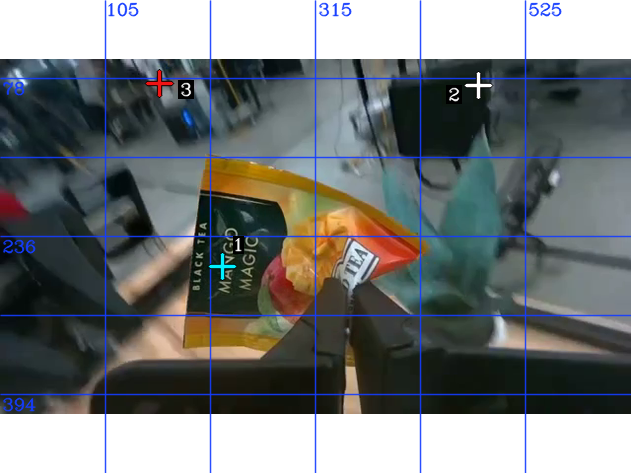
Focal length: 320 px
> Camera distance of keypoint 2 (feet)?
6.1 feet
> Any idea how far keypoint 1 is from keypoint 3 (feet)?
17.7 feet
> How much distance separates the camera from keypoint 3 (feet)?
14.8 feet
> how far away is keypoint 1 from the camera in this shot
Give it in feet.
0.4 feet
